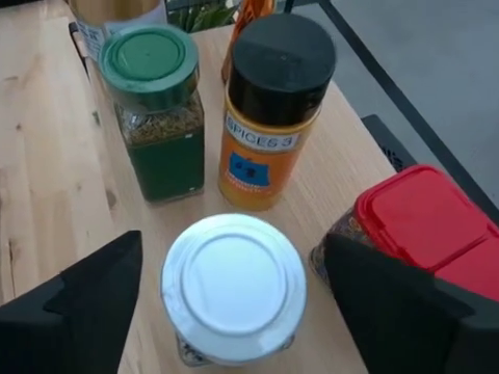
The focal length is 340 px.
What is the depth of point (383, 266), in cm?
8.0
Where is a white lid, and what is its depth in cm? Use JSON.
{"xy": [233, 290], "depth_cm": 10.0}
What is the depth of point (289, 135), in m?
0.155
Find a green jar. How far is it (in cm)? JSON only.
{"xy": [150, 58], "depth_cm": 14.5}
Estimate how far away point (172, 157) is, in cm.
18.1
